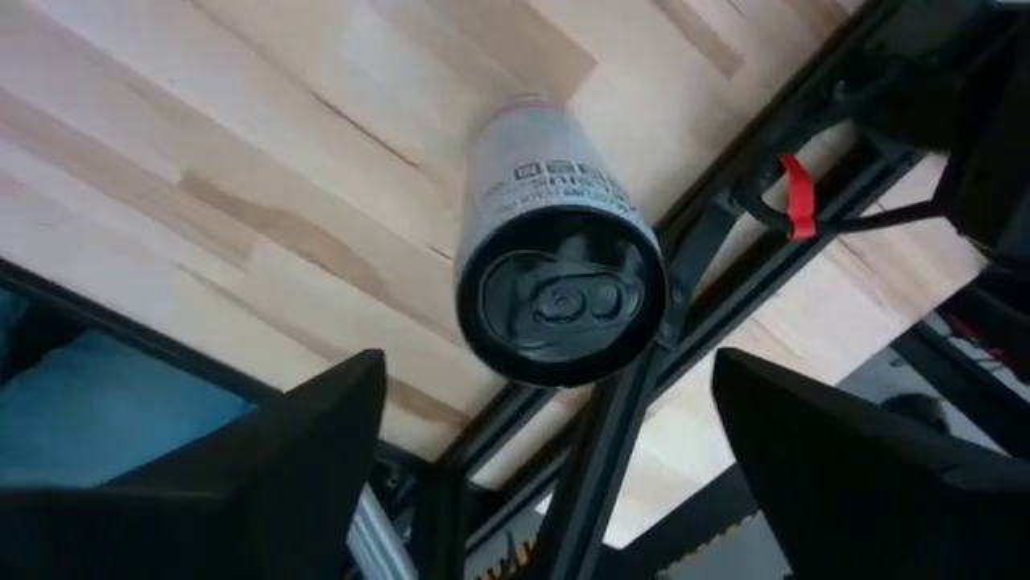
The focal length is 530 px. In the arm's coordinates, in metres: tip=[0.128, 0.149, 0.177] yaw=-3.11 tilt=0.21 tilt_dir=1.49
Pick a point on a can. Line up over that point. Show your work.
Can: at (559, 266)
Where the gripper would land: (556, 298)
Gap right in the image ≈ 0.000 m
Gap up in the image ≈ 0.009 m
Image right, in the arm's axes = (cos(yaw), sin(yaw)) = (cos(-3.11), sin(-3.11)) = (-1.000, -0.032)
Image up, in the arm's axes = (-sin(yaw), cos(yaw)) = (0.032, -1.000)
Move = gap right * image right + gap up * image up = 0.000 * (-1.000, -0.032) + 0.009 * (0.032, -1.000) = (0.000, -0.009) m
New position = tip + move = (0.128, 0.149) + (0.000, -0.009) = (0.128, 0.140) m
Distance to move = sqrt(0.000^2 + (-0.009)^2) = 0.009 m
Already lined up (within 0.02 m)? 0.009 < 0.02, so yes
